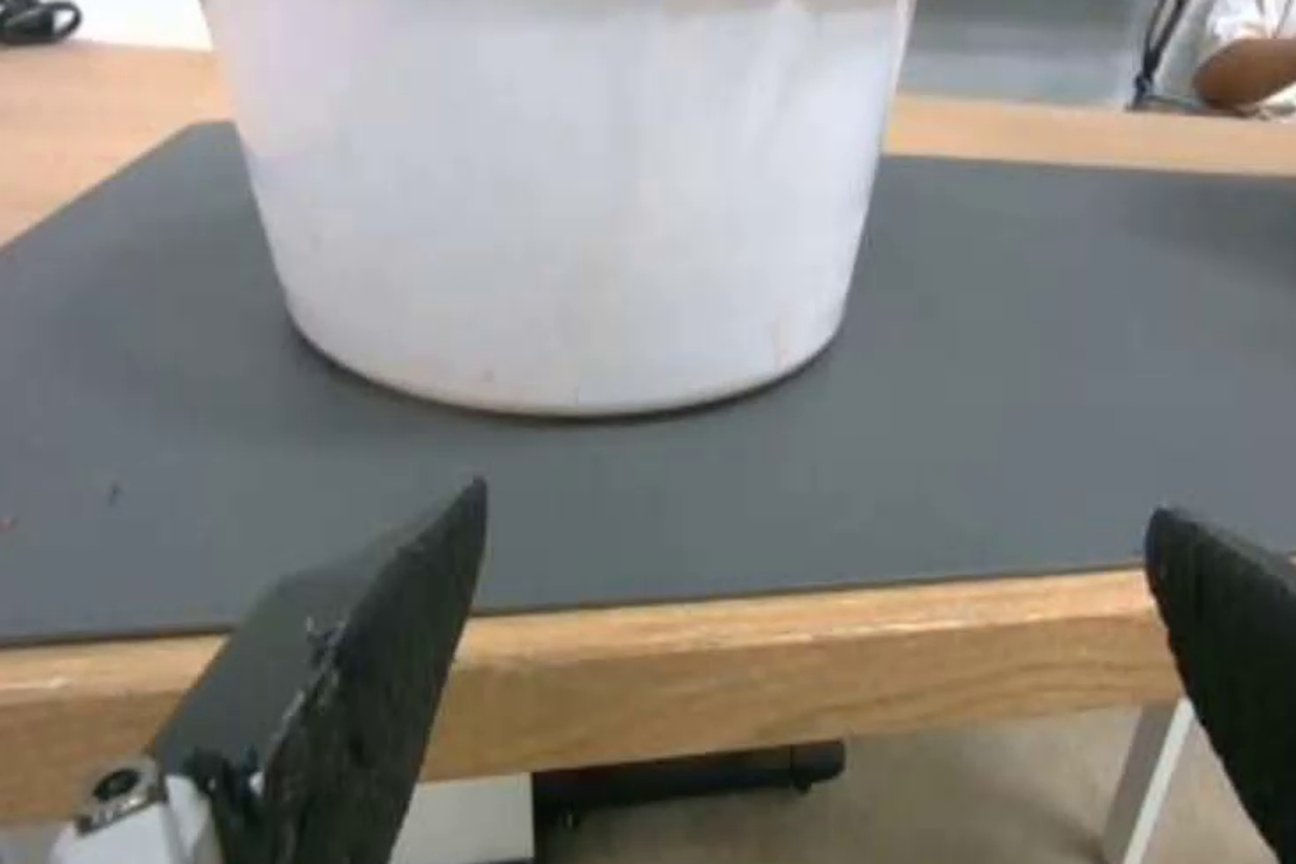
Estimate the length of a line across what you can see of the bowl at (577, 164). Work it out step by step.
Real size: about 18.6 cm
Edge pixels: (238, 130), (870, 195)
Apparent size = sqrt((870 - 238)^2 + (195 - 130)^2) = 635 px
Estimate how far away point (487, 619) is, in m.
0.188
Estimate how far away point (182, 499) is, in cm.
20.6
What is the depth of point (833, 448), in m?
0.249
